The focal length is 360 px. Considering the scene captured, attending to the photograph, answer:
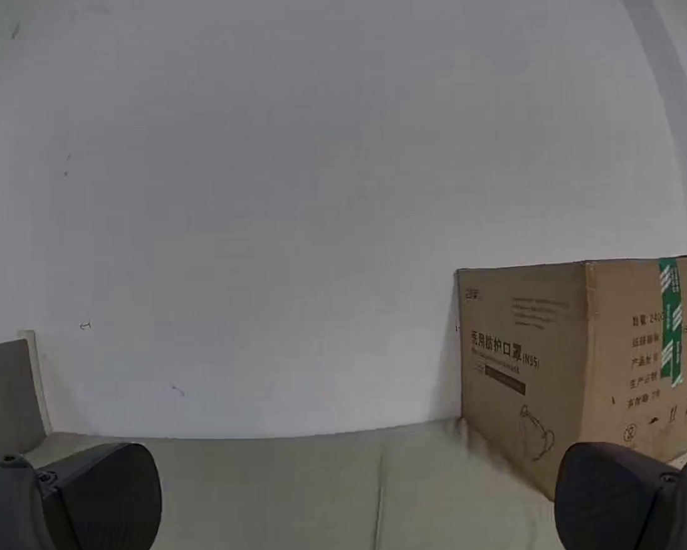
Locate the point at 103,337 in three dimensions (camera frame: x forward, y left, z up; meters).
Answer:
(1.011, 0.808, -0.206)

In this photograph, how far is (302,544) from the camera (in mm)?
530

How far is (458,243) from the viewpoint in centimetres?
112.6

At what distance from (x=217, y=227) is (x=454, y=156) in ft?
2.658

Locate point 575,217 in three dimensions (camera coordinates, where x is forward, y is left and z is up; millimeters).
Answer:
(1167, -885, 223)

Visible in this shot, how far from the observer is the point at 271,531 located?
1.867 feet

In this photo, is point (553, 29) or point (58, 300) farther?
point (553, 29)

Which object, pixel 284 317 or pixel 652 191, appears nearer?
pixel 284 317

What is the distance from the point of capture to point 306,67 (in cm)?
108.3

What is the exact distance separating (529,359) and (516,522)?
13.87 inches

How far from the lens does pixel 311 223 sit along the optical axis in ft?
3.555

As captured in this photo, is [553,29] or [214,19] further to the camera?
[553,29]

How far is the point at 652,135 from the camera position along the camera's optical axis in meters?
1.225

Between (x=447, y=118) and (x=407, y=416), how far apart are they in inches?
40.04

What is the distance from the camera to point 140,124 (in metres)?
1.030

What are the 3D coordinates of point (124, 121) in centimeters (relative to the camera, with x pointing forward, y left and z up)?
(102.4, 76.8, 53.8)

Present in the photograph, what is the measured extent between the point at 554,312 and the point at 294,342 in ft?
2.421

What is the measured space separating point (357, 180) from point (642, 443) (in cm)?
105.4

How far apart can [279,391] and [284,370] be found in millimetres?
71

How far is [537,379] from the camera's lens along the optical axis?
672 mm

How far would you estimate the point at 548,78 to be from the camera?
45.85 inches
